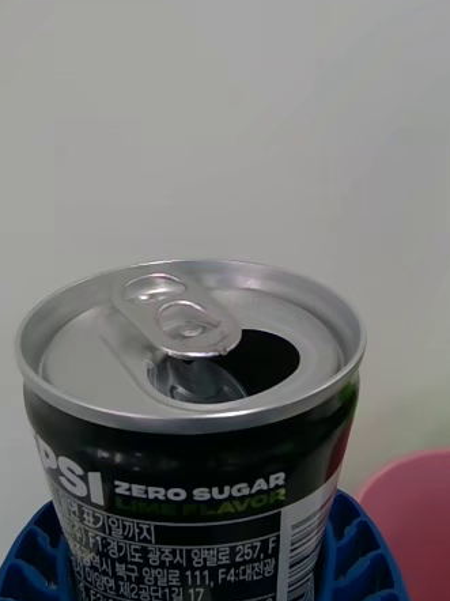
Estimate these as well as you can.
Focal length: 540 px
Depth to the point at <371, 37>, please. 0.300 metres
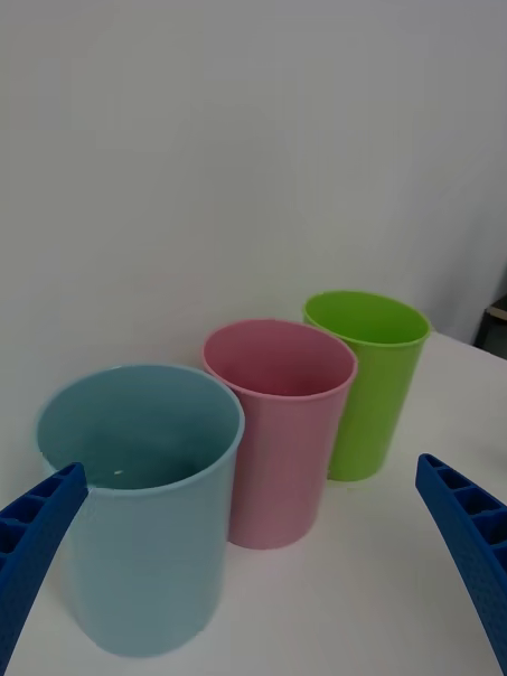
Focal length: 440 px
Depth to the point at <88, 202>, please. 0.412 metres
